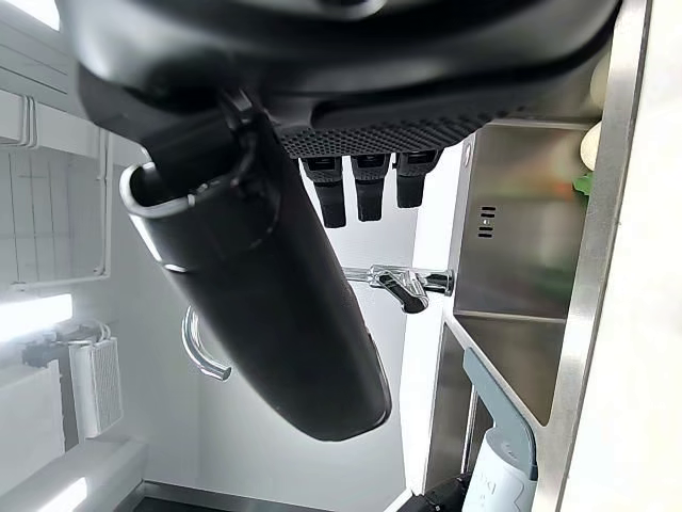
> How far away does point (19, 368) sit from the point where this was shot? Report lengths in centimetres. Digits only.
159.7
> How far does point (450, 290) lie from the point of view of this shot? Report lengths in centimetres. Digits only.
48.6
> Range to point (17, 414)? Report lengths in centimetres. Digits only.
151.8
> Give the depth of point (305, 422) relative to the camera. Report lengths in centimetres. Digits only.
11.0
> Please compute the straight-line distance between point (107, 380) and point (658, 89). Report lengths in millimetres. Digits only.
2395
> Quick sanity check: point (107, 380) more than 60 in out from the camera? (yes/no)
yes
